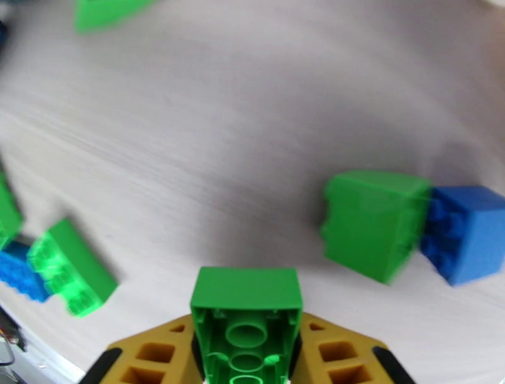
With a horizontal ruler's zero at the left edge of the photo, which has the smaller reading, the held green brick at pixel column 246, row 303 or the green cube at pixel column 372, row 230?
the held green brick
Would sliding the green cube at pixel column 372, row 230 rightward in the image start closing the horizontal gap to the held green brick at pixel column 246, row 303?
no
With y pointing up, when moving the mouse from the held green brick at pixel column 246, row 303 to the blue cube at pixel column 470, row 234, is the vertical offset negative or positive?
positive
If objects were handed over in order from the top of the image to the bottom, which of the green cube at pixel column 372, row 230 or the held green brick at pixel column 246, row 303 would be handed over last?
the held green brick
